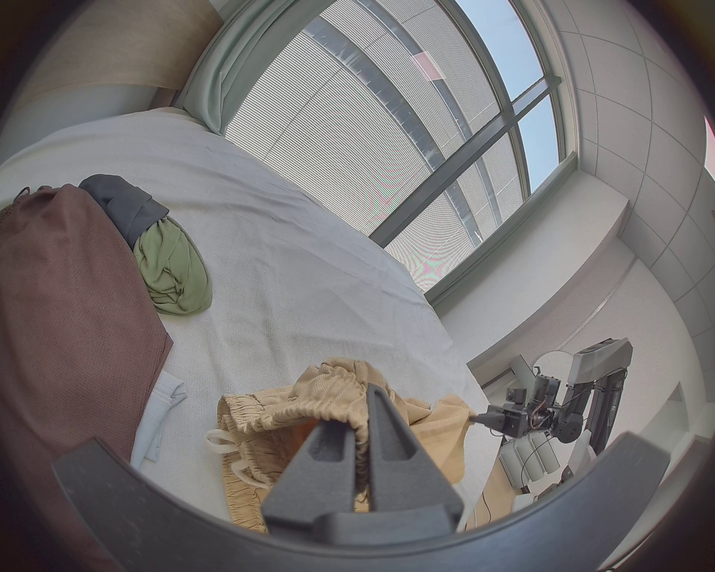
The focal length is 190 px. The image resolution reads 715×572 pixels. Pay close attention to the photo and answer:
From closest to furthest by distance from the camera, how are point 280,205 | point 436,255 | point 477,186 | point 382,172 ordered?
point 280,205
point 382,172
point 477,186
point 436,255

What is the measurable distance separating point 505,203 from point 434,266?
1035 mm

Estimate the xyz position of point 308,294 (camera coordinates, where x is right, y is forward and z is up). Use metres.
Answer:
(-0.106, 0.406, -0.016)

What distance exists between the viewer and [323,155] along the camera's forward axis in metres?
1.003

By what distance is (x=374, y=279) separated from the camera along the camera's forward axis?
0.810 meters

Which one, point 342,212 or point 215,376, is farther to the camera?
point 342,212

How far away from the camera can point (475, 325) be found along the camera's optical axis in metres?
1.790

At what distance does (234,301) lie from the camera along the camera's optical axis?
0.258 meters

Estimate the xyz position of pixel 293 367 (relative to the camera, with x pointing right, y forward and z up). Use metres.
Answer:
(-0.094, 0.262, -0.118)

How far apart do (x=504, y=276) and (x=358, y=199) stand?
1.656 m

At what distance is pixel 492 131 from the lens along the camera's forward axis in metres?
1.047

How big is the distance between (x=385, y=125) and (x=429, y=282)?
155.7 centimetres

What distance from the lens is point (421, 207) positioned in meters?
1.362

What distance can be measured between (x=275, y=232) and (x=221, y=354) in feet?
1.186

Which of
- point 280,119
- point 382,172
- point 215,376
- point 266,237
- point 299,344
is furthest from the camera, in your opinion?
point 382,172

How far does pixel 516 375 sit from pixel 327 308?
2.386m

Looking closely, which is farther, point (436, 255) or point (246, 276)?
point (436, 255)

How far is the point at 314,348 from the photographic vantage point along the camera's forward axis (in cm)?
31.7

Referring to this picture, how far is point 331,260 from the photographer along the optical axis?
24.25 inches

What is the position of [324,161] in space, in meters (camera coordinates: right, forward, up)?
(-0.198, 1.031, 0.758)

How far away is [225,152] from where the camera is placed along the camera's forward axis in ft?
1.857

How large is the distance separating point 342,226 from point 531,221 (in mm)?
2088
